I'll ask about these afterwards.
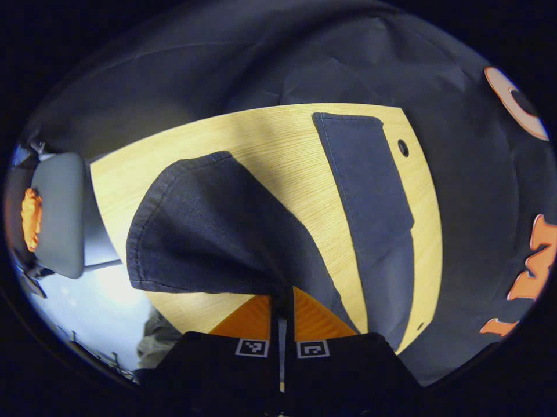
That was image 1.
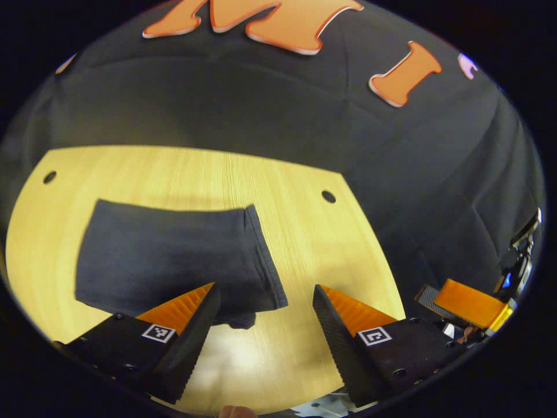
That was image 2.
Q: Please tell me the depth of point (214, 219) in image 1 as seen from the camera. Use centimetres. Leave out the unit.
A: 20.6
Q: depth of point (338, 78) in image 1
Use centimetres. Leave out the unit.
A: 52.6
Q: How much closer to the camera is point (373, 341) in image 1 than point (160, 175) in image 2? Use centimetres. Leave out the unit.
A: 30.4
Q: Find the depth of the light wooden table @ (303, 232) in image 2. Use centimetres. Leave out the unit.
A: 38.3
